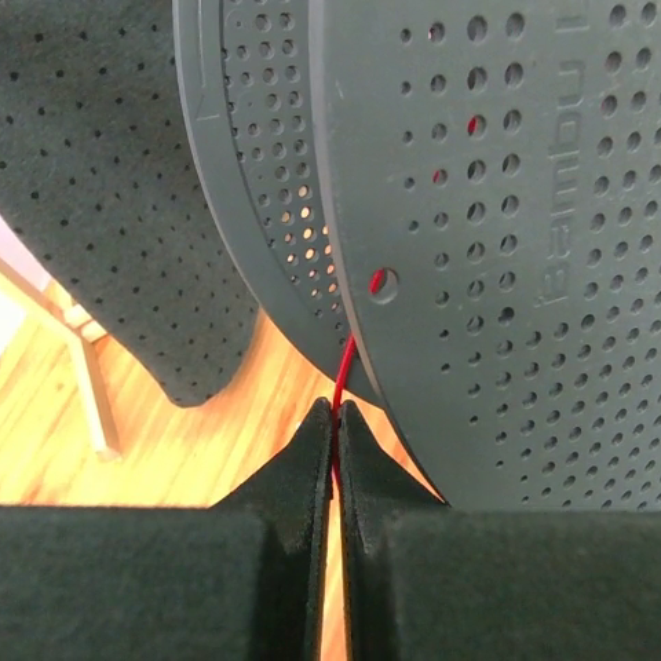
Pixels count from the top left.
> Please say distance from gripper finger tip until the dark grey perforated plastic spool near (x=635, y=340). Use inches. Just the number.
3.0
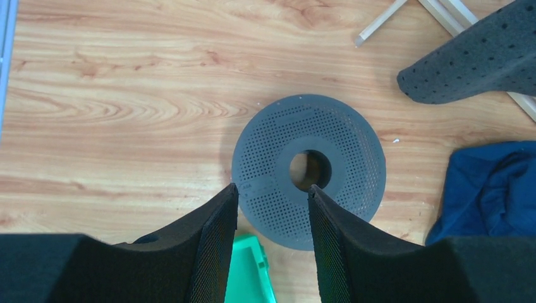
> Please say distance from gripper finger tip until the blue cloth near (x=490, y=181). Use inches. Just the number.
16.7
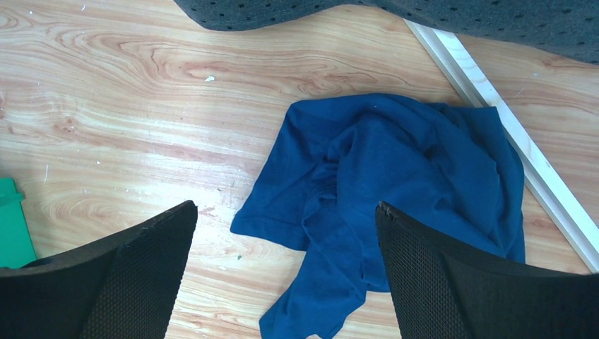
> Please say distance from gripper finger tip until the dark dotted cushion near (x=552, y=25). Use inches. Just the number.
8.4
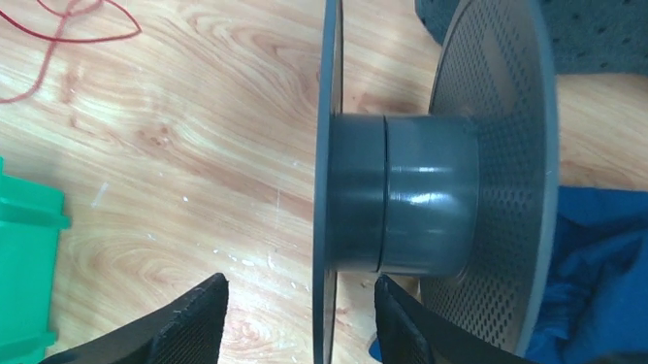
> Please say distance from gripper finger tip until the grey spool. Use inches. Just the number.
2.6
